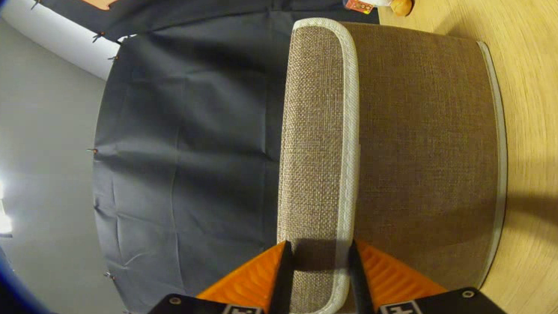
Can you tell how far the point at 395,86 is from the camera in mm? No need to be exact. The point at 395,86 lies at roughly 149mm from the camera.
Give me the range from the camera to the storage box located at 418,154. Measure in mm. No need to be exact. Measured from the camera, the storage box located at 418,154 is 145mm away.
What's the range from the camera to the point at 341,145 in mm? No need to be exact. Measured from the camera, the point at 341,145 is 131mm away.
How far is the point at 295,106 from where the picture was taken in mm? No need to be exact. The distance between the lens and the point at 295,106 is 139mm.
